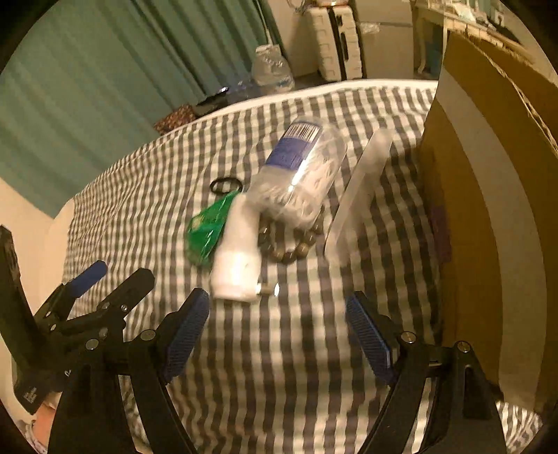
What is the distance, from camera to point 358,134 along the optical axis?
208mm

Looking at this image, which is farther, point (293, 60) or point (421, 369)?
point (293, 60)

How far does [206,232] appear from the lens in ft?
0.63

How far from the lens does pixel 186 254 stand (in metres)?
0.22

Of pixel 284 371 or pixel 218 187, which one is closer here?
pixel 284 371

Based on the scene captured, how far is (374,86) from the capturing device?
22.9 centimetres

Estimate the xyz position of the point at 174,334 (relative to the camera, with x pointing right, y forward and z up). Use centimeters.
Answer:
(-4.2, 7.1, -4.0)

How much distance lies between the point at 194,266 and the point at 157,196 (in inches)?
5.57

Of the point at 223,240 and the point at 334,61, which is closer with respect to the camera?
the point at 223,240

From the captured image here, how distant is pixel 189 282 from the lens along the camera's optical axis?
0.21m

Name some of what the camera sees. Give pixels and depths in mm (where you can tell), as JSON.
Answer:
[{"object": "checked cloth", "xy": [286, 366], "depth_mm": 151}, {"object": "white tube", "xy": [237, 251], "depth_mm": 177}, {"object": "bead bracelet", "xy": [293, 248]}, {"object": "cardboard box", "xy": [488, 217]}, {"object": "blue label", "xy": [288, 153], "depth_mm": 157}, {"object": "black hair tie", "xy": [225, 184]}]

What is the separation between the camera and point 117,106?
77.7cm

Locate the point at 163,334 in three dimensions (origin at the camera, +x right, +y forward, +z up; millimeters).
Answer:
(-46, 70, -40)

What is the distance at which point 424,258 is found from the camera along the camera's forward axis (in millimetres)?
150

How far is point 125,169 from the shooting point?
32.9cm

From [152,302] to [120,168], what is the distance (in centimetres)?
30.0

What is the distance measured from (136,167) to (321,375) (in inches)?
16.41

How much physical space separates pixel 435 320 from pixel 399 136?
0.19 m
